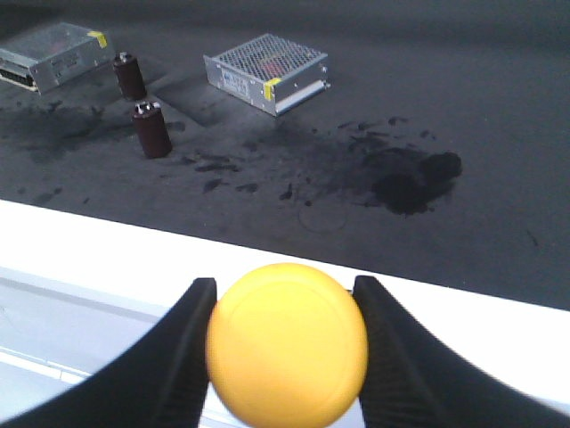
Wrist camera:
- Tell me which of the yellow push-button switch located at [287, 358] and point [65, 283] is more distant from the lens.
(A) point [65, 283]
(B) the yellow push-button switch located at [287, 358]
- A
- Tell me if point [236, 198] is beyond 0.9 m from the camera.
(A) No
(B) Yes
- A
